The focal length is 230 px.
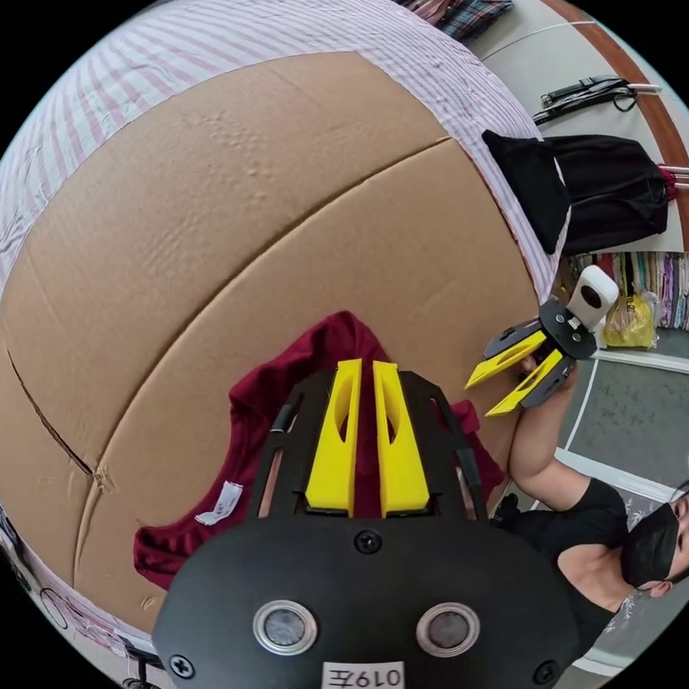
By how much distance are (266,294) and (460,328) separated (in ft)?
1.46

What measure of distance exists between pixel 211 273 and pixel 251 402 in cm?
21.0

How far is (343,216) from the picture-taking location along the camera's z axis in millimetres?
405

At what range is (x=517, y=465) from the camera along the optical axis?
2.235 feet

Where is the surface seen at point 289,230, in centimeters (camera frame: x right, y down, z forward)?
(-9.7, -19.6, 37.2)

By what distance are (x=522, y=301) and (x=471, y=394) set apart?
1.289ft

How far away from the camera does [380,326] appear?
44.6 centimetres

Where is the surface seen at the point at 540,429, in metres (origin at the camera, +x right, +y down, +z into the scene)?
(0.721, 0.299, 0.620)

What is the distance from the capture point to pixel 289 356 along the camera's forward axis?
34.9cm

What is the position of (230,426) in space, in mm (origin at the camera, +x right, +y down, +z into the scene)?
(-193, 131, 346)

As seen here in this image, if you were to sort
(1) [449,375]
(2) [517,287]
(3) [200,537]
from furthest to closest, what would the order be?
(2) [517,287] > (1) [449,375] > (3) [200,537]

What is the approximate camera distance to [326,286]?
0.40m

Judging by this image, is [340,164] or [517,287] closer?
[340,164]

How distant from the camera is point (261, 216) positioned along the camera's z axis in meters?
0.35

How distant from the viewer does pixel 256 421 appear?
0.35 metres

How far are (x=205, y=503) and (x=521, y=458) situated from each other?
1.02 meters

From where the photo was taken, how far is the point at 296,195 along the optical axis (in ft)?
1.21

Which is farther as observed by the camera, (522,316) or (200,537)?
(522,316)

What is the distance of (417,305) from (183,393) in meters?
0.47

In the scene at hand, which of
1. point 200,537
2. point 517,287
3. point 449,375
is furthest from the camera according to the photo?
point 517,287

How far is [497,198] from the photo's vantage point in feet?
1.90

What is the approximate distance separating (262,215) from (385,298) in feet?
0.90

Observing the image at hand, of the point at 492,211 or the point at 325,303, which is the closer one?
the point at 325,303
